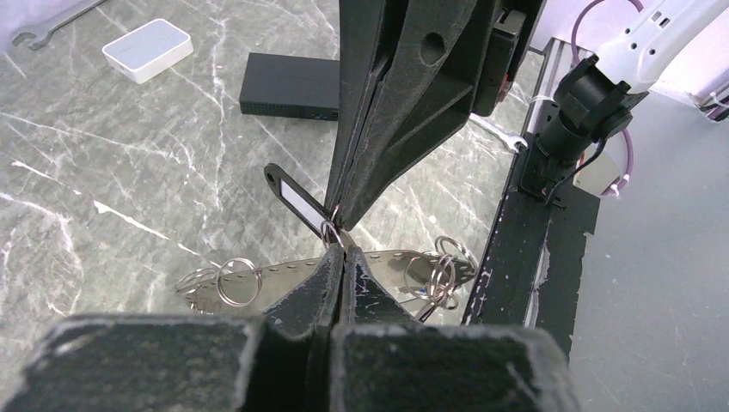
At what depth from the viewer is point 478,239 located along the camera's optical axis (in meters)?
0.462

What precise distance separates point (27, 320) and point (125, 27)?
446 mm

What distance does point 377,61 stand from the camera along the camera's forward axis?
0.418 ft

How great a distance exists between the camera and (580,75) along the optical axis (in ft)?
1.404

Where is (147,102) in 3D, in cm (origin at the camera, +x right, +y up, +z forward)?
(-29.3, 14.4, 49.9)

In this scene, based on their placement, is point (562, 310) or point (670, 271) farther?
point (670, 271)

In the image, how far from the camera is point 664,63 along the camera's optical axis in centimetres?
38.0

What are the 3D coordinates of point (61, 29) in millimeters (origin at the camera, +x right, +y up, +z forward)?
(-449, 266, 545)

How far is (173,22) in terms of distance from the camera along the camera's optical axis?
0.585 meters

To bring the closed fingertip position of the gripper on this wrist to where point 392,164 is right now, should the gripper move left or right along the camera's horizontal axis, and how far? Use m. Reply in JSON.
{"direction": "right", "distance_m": 0.018}

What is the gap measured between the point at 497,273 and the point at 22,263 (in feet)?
1.681

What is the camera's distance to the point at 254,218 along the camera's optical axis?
17.14 inches

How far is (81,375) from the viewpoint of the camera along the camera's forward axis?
0.101ft

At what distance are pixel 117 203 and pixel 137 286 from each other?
0.107m

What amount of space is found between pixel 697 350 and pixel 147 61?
2.564 ft

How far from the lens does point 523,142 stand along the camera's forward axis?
0.545 metres

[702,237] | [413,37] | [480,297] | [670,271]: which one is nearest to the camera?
[413,37]

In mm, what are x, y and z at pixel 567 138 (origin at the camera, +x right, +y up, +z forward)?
(269, 92, 485)

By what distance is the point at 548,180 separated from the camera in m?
0.505

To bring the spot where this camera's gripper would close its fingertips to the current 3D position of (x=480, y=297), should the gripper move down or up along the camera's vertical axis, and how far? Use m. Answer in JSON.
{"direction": "down", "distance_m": 0.084}

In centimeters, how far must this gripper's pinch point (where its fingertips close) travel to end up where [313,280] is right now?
4.6

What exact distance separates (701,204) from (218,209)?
675 mm

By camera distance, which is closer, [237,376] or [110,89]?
[237,376]

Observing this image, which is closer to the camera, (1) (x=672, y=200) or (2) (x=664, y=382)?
(2) (x=664, y=382)

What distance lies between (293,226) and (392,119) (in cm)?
32.5

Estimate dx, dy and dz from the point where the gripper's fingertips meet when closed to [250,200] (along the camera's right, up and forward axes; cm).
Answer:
(-13.0, 2.7, 29.8)

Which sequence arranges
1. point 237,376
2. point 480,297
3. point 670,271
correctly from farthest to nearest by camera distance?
point 670,271 > point 480,297 > point 237,376
